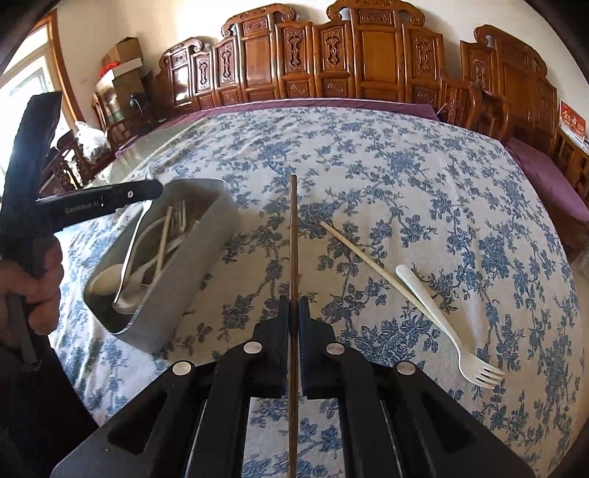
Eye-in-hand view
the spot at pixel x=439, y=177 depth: 11.3 inches
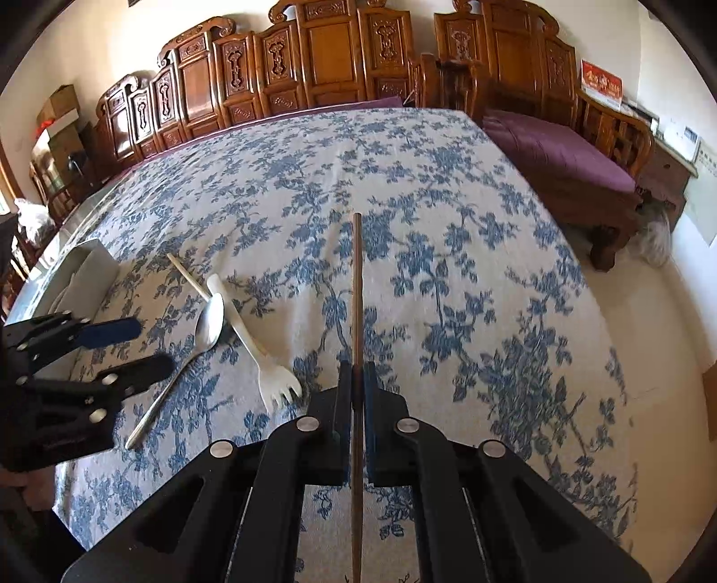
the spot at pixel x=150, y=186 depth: 17.0 inches
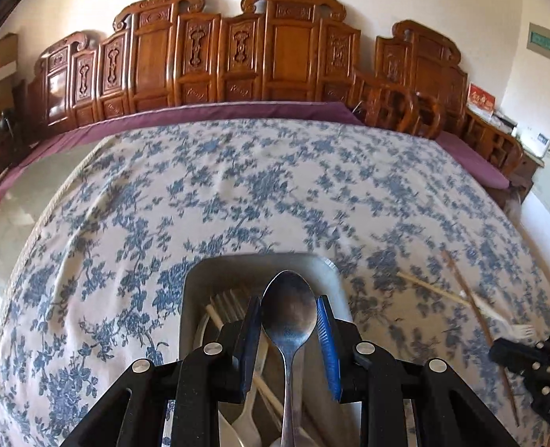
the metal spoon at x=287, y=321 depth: 4.7 inches
